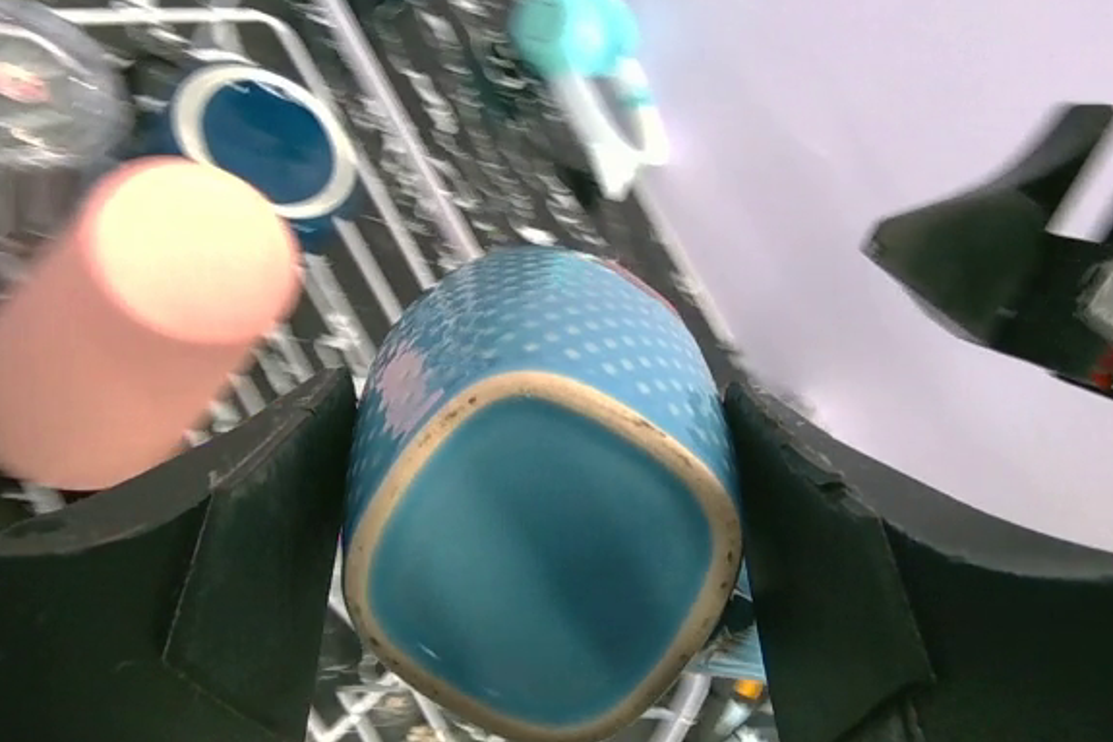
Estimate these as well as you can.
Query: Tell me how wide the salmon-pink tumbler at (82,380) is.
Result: about 6.7 centimetres
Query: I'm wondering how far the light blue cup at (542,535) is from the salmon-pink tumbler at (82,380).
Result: about 18.9 centimetres
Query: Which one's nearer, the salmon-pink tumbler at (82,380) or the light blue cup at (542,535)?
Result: the light blue cup
